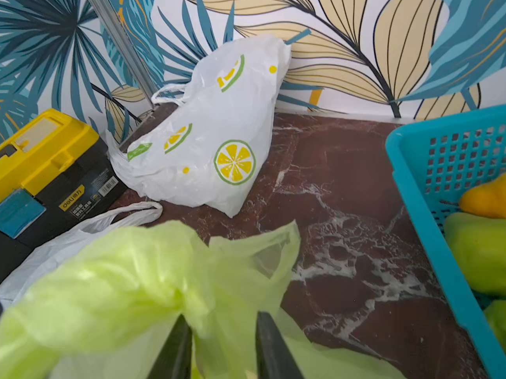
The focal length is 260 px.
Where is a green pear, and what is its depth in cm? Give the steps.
Position in the image: (503, 258)
Edges: (489, 294), (501, 219)
Size in pixels = √((501 - 489)² + (294 - 219)²) = 76 px
Actual size ≈ 6.7 cm
Depth = focal length · actual size / size in pixels = 260 · 6.7 / 76 = 22.9 cm
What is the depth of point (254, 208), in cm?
44.2
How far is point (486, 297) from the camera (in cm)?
26.6
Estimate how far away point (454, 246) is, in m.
0.262
